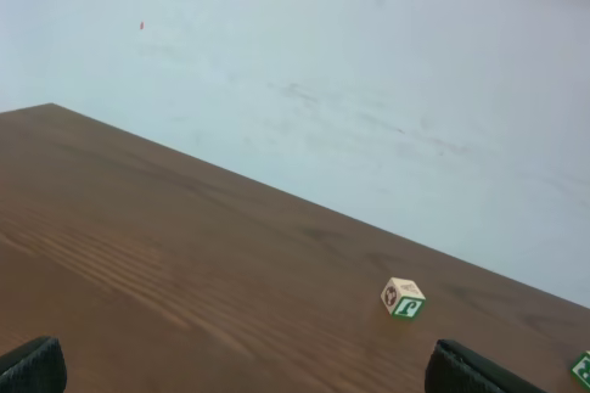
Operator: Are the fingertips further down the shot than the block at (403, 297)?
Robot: yes
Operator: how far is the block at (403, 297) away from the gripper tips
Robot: around 36.3 centimeters
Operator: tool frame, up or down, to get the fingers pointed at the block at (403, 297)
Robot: down
